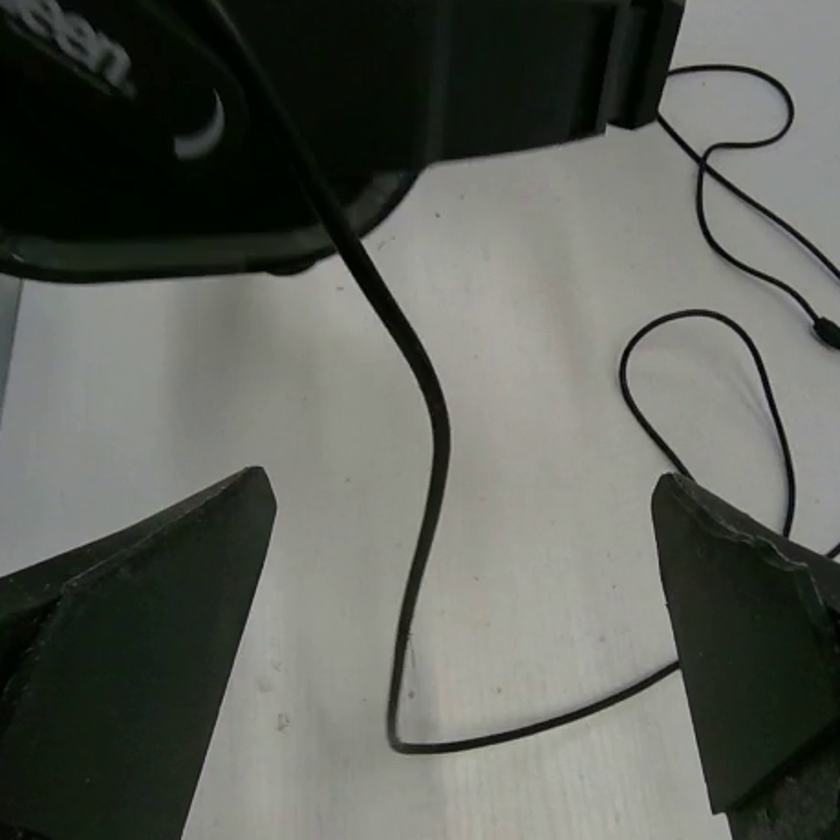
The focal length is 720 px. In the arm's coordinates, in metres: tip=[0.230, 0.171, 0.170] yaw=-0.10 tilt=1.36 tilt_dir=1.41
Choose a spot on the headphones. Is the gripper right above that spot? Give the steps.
Headphones: pixel (90, 143)
Going straight down, the gripper lands at: (365, 623)
Offset right in the image ≈ -0.064 m
Offset up in the image ≈ 0.018 m
Image right, in the arm's axes = (cos(yaw), sin(yaw)) = (cos(-0.10), sin(-0.10)) = (0.995, -0.100)
Image up, in the arm's axes = (-sin(yaw), cos(yaw)) = (0.100, 0.995)
Move = offset right × image right + offset up × image up = -0.064 × (0.995, -0.100) + 0.018 × (0.100, 0.995) = (-0.062, 0.024) m
Goal = tip + move = (0.230, 0.171) + (-0.062, 0.024) = (0.168, 0.195) m
Length of the move = √((-0.062)² + 0.024²) = 0.066 m
Lined up (within 0.02 m)? 0.066 ≥ 0.02, so no
